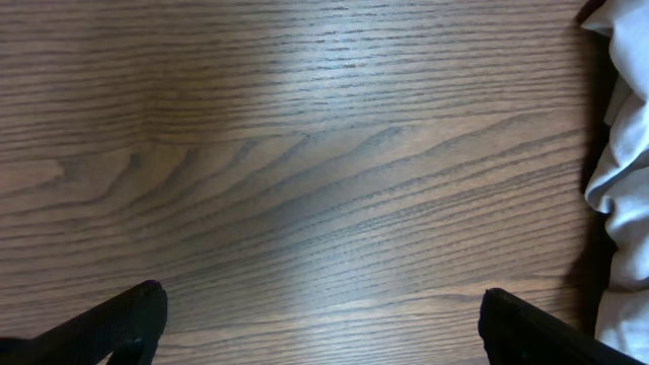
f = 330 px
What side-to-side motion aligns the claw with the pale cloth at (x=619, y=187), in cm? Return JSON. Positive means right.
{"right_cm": 19.5}
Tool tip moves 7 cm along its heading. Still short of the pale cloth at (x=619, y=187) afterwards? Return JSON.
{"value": true}
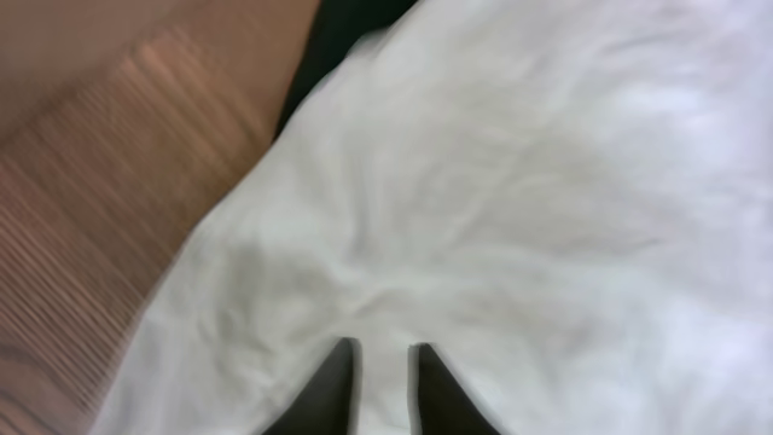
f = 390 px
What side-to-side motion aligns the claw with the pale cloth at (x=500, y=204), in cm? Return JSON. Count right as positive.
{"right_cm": 6.1}
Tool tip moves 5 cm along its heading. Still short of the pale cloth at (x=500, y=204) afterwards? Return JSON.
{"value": true}
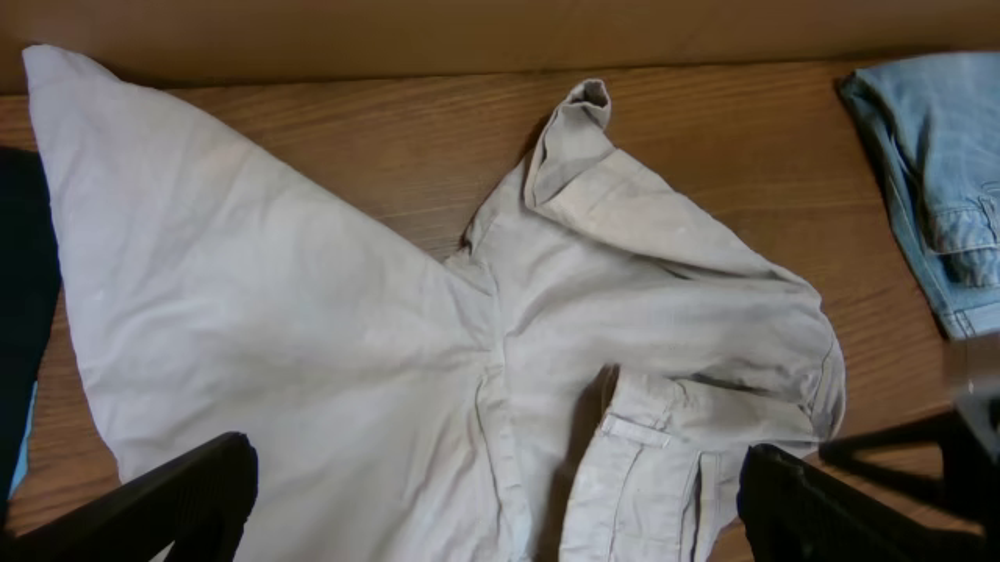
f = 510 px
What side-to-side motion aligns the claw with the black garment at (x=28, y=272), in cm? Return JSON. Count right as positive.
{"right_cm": -30.9}
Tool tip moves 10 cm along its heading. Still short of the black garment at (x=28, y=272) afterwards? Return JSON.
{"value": true}
